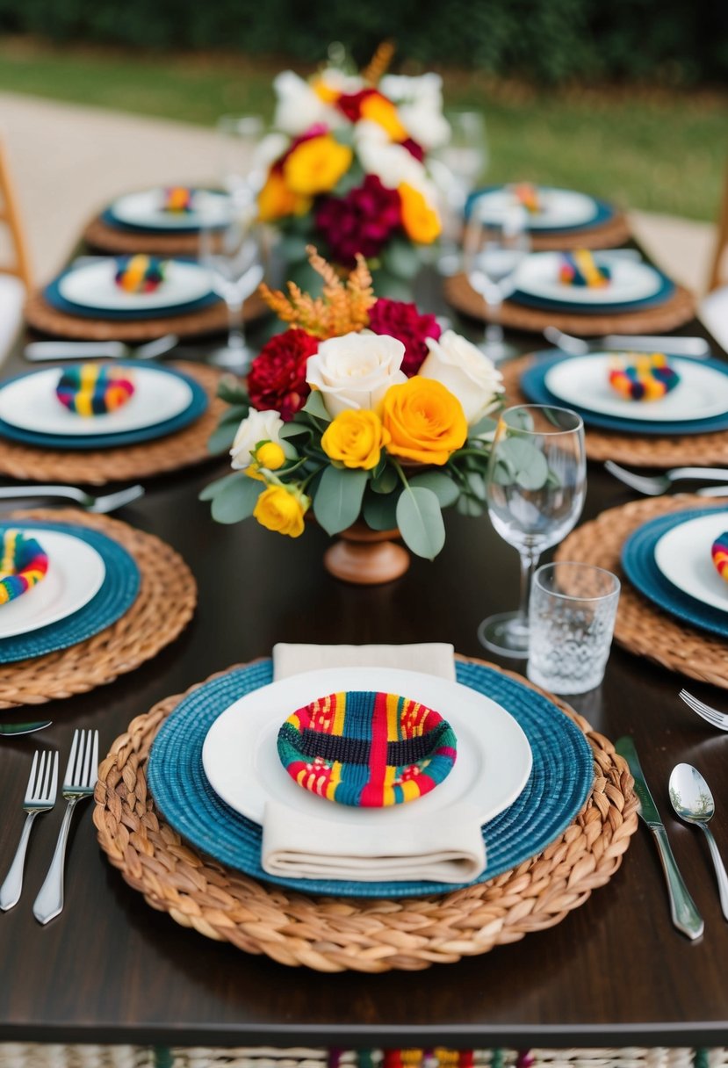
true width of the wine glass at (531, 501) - 0.3 feet
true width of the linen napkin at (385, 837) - 0.5 feet
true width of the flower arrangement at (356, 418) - 0.8 feet
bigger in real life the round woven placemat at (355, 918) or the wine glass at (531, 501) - The round woven placemat
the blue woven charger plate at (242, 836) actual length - 1.0 feet
